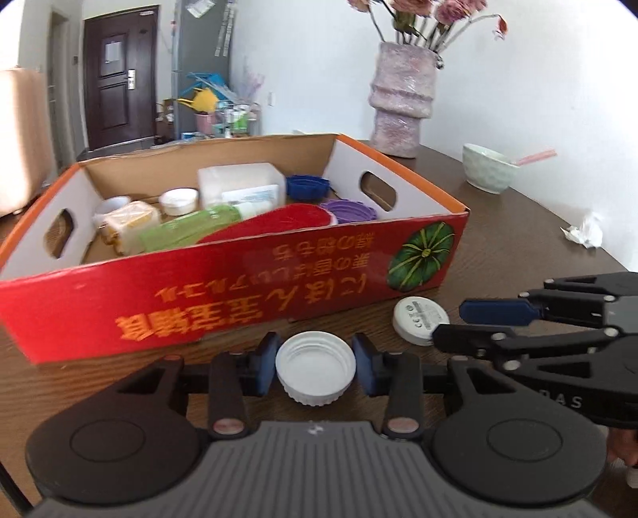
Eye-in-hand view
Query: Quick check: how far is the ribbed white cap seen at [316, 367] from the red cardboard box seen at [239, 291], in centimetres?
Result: ~5.7 cm.
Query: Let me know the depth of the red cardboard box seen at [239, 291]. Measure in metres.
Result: ~0.156 m.
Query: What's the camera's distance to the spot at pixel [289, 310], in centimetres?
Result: ~18.1 cm.
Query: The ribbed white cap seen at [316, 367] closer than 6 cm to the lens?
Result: No.
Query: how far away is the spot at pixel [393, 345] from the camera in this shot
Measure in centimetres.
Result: ~18.2 cm.
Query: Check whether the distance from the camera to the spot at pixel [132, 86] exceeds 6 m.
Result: No.
